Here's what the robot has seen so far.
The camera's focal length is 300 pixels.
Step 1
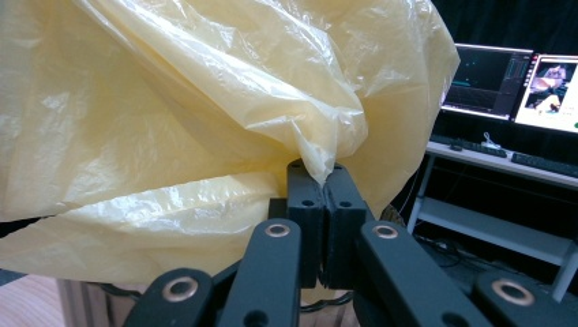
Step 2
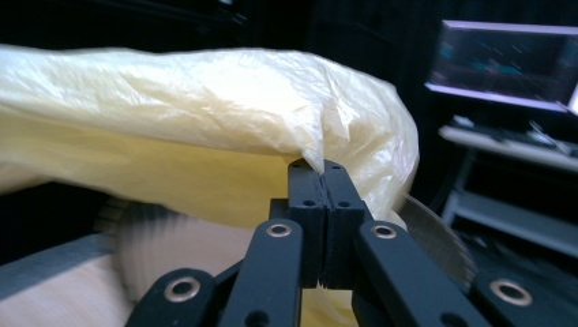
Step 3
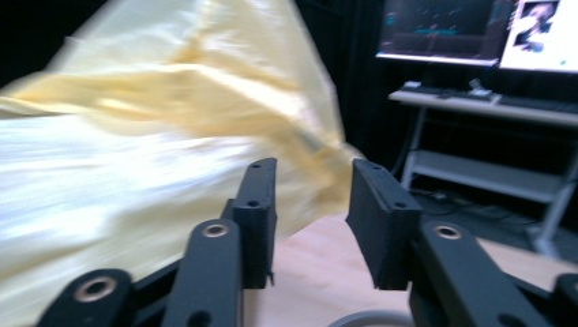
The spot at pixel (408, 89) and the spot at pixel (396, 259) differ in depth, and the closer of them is the spot at pixel (396, 259).
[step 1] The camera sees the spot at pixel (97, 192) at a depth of 13.8 centimeters.
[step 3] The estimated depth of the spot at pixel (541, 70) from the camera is 140.1 centimeters.
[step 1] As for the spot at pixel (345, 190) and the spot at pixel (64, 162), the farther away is the spot at pixel (64, 162).
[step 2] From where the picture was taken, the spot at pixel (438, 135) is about 186.7 centimeters away.
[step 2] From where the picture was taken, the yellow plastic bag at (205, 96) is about 12.8 centimeters away.
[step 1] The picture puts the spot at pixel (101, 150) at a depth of 12.9 centimeters.
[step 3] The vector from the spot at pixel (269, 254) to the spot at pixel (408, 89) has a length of 168.2 centimeters.
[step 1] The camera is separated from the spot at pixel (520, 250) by 154.0 centimeters.
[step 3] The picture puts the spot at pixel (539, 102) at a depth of 134.1 centimeters.
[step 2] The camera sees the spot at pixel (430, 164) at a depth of 192.5 centimeters.
